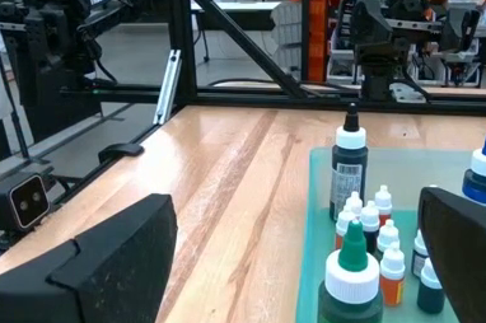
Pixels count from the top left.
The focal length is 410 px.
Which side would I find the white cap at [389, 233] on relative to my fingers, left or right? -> I'd say right.
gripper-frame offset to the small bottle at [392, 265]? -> Shift 8.6 cm right, 13.7 cm down and 14.8 cm forward.
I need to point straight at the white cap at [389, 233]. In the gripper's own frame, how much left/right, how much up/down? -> The alignment correction needed for the white cap at [389, 233] in the gripper's own frame is 9.4 cm right and 13.4 cm down.
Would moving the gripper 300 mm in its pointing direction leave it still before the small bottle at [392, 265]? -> No
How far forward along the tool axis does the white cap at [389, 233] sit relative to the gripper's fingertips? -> 18.3 cm or so.
